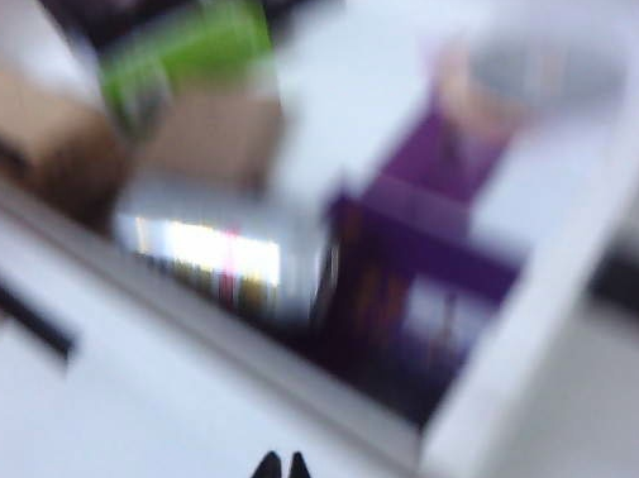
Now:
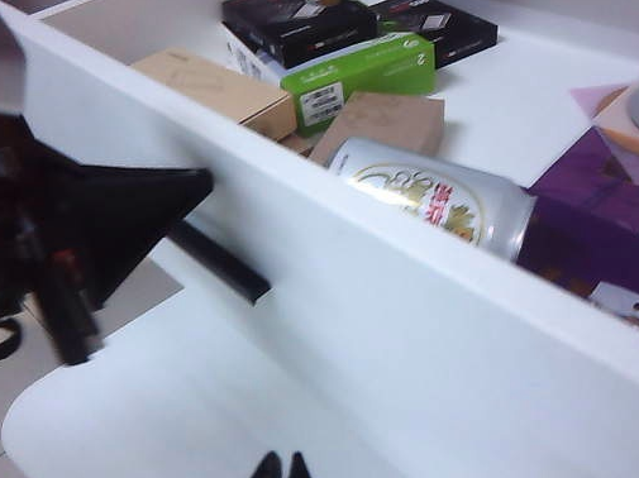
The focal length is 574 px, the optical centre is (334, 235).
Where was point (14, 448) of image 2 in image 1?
out of view
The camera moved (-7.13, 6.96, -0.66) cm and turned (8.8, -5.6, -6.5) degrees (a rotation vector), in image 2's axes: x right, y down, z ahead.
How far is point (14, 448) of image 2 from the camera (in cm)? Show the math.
Match in image 1: out of view, so can't triangulate
Estimated depth ≈ 50.2 cm
